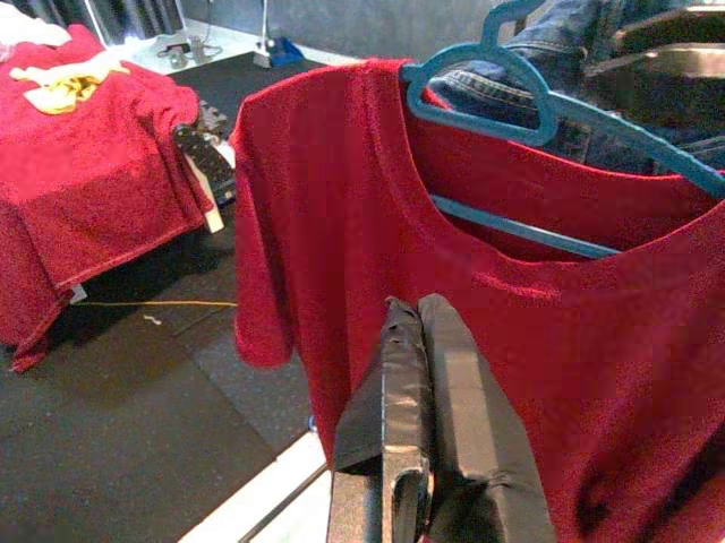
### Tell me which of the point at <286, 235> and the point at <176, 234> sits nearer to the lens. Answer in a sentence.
Measured from the camera, the closer of the point at <286, 235> and the point at <176, 234> is the point at <286, 235>.

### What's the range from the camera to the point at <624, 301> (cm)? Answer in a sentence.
The camera is separated from the point at <624, 301> by 24.3 cm.

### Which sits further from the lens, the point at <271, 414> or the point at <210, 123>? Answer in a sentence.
Of the two, the point at <210, 123> and the point at <271, 414>, the farther is the point at <210, 123>.

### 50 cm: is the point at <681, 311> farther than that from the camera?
no

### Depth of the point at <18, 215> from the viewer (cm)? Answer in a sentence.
The distance from the camera to the point at <18, 215> is 95.3 cm.

